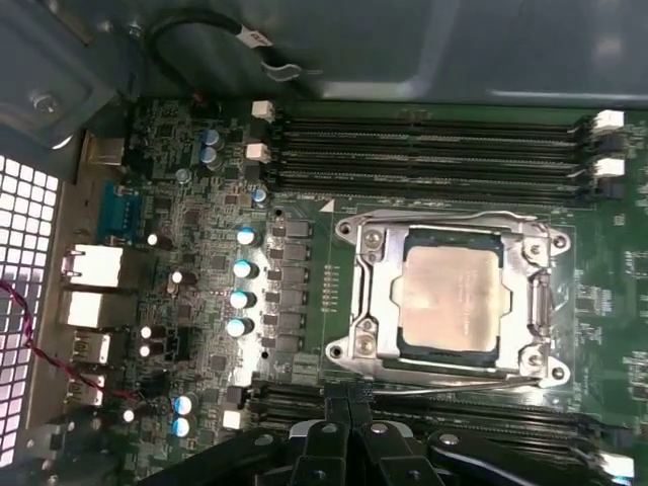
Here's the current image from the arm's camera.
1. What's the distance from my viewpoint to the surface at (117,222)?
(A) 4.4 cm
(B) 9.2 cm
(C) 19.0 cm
C
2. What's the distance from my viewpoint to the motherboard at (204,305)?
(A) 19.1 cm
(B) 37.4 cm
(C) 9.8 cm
A
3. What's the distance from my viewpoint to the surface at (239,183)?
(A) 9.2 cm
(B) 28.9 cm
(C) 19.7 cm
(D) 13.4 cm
C
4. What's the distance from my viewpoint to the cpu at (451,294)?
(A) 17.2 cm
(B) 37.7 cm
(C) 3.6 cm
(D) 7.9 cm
A
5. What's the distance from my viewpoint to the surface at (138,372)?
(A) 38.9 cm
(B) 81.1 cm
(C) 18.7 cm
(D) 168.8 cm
C
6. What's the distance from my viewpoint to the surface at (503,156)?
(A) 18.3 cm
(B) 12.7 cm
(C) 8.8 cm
A
